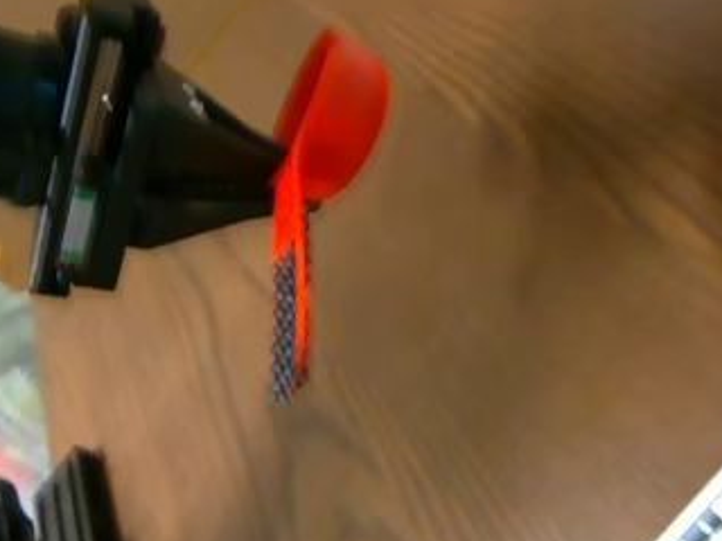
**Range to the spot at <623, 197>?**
around 36.3 cm

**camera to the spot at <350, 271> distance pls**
around 48.2 cm

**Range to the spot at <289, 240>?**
around 22.4 cm

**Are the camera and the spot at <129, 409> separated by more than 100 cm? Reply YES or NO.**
NO

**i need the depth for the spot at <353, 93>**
around 25.1 cm

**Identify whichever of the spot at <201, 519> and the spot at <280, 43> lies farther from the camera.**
the spot at <280, 43>

